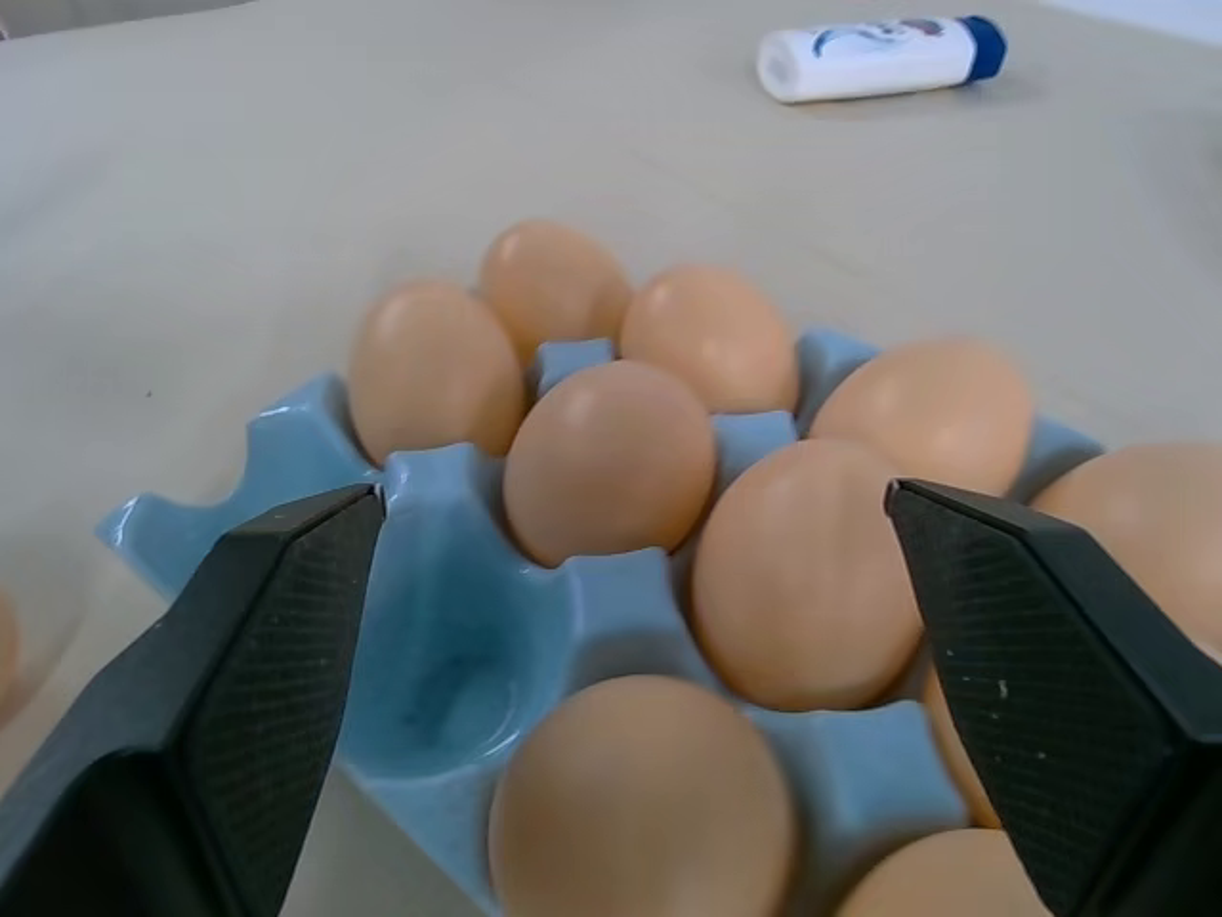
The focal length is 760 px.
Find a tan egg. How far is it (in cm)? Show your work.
Pixel: (944, 405)
Edge pixels: (843, 382), (1030, 429)
Size in the image = sqrt((1030 - 843)^2 + (429 - 382)^2) = 193 px
Actual size ≈ 4.2 cm
Depth = focal length * actual size / size in the image = 760 * 4.2 / 193 = 16.5 cm
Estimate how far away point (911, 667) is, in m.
0.129
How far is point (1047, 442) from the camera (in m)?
0.167
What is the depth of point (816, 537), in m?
0.137
